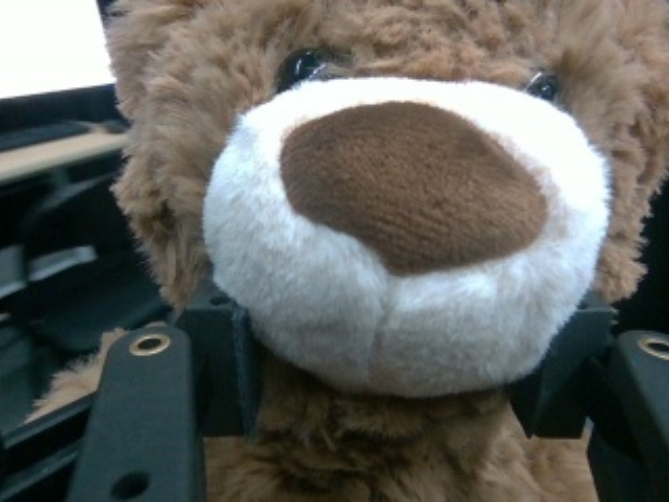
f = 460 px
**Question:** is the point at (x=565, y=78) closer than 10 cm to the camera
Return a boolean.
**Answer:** true

